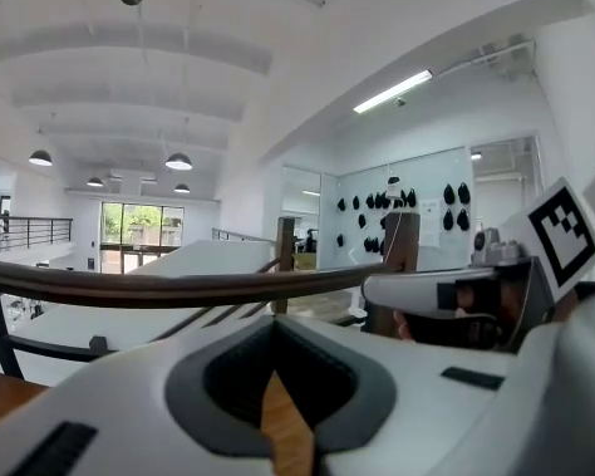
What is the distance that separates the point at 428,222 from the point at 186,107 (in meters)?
4.534

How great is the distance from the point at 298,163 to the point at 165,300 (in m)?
3.353

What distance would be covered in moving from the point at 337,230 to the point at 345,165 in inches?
52.82

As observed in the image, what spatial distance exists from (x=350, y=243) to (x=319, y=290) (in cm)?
312.4

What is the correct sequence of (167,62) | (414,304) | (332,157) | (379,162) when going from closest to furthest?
(414,304) < (167,62) < (379,162) < (332,157)

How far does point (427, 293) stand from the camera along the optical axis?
0.113 metres

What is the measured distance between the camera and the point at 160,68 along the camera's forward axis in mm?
1706

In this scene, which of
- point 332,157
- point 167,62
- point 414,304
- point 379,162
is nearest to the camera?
point 414,304

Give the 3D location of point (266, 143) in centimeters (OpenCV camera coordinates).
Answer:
(-40.2, -130.2, 239.3)

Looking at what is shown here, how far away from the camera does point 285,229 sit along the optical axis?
208.3cm

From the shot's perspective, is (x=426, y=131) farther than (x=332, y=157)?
No

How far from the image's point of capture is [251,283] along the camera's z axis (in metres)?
0.508

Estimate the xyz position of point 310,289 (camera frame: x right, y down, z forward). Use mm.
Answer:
(44, 167, 610)

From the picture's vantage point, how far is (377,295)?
145 millimetres

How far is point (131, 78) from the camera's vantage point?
1.665 m

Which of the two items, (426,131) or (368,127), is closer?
(426,131)

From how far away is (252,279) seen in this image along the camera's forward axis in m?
0.520

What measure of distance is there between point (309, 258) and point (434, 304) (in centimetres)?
363.4

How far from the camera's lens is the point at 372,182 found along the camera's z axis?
323.8 cm

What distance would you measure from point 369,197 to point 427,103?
1791 millimetres

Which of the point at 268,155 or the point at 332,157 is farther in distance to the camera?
the point at 332,157

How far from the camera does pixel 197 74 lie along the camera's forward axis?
206.1cm

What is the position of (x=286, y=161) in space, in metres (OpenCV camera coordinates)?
(-0.172, -1.380, 3.233)
